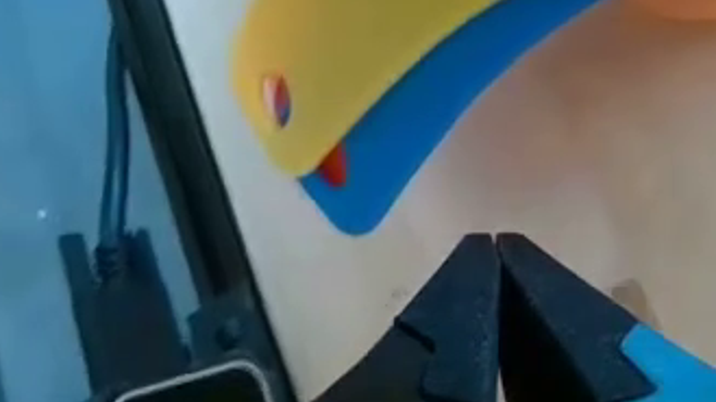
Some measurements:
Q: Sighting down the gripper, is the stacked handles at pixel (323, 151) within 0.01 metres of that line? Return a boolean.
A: false
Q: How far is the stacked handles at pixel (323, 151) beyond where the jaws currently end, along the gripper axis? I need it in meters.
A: 0.019 metres
